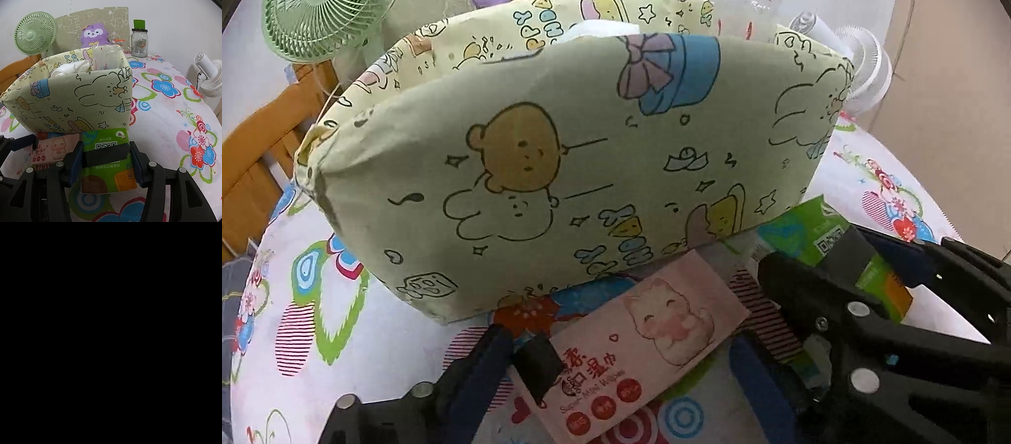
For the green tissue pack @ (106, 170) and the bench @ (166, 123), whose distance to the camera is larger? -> The bench.
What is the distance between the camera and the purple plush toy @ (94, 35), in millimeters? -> 387 millimeters.
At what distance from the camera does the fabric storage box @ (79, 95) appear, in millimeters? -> 101 millimeters.
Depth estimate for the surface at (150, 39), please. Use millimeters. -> 467 millimeters.
